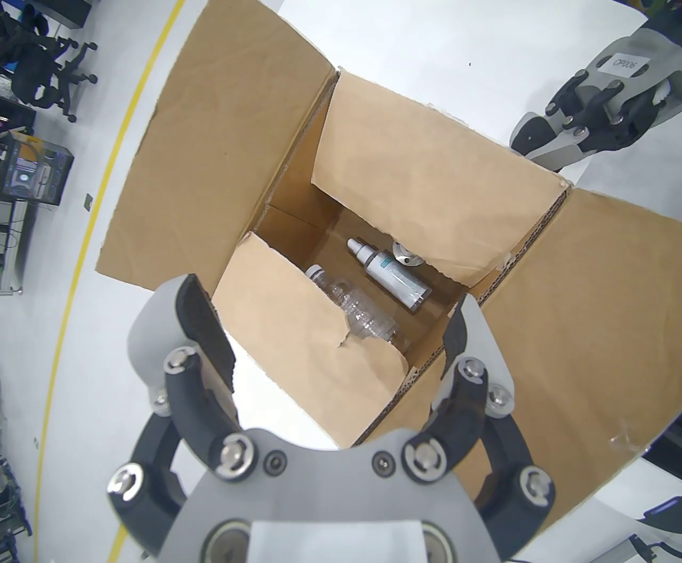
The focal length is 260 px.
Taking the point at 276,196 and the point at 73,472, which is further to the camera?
the point at 73,472

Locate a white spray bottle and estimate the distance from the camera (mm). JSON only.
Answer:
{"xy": [392, 275], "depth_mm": 351}

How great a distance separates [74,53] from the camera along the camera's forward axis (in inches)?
77.04

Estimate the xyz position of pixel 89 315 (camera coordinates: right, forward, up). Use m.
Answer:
(-1.849, 1.840, -0.239)

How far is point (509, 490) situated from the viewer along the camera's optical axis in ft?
0.199

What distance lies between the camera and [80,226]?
1.883 meters

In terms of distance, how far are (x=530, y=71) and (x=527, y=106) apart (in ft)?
0.169

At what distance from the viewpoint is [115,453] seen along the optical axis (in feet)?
5.741

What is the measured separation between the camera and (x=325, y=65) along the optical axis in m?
0.253

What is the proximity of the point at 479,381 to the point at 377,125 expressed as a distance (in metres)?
0.252

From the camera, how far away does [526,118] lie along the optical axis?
0.211 meters

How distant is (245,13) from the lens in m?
0.211

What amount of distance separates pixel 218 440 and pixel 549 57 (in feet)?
1.747

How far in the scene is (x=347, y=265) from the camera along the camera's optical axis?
412 millimetres

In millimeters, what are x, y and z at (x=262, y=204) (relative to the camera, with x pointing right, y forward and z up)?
(-82, 299, 94)

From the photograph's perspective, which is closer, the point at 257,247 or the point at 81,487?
the point at 257,247

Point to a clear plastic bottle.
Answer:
(364, 316)

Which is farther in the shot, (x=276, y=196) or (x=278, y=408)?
(x=278, y=408)

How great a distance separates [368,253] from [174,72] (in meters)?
0.287
